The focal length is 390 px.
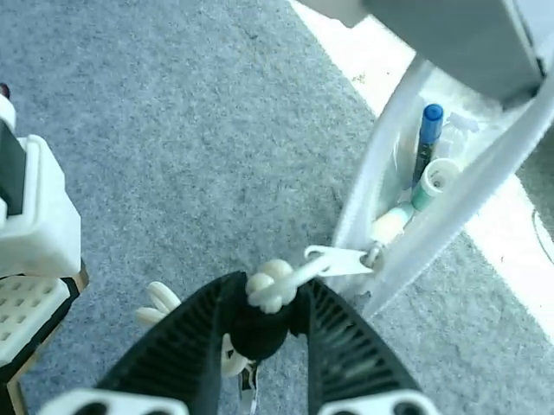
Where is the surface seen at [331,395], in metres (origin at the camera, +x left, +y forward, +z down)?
(-0.009, 0.077, 0.037)

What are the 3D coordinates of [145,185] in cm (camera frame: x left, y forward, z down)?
(10.5, 29.2, -1.7)

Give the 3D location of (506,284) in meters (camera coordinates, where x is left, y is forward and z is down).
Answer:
(-0.179, 0.318, 0.062)

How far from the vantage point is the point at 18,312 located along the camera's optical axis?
22.3cm

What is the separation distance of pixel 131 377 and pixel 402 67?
41.7 cm

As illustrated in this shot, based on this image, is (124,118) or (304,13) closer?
(124,118)

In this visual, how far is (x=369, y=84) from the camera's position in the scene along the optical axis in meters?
0.40

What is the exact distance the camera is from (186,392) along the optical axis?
0.08 m

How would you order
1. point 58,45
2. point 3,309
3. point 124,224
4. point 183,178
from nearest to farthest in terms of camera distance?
point 3,309 → point 124,224 → point 183,178 → point 58,45

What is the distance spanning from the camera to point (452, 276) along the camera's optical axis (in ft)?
1.02

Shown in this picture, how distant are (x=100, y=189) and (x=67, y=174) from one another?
1.06 inches

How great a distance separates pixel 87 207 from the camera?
0.28 m

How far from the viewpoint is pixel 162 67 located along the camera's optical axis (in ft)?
1.15

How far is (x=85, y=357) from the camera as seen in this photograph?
0.765 feet

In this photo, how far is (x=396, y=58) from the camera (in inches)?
16.69

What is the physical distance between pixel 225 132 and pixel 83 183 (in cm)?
11.6

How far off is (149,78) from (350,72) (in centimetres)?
19.4

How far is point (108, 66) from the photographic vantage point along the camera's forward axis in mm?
338

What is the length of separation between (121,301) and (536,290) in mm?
319

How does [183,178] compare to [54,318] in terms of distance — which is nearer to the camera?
[54,318]

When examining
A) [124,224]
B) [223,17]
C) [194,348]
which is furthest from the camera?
[223,17]

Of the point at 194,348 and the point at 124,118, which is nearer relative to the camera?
the point at 194,348

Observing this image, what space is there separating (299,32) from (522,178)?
26.6 centimetres
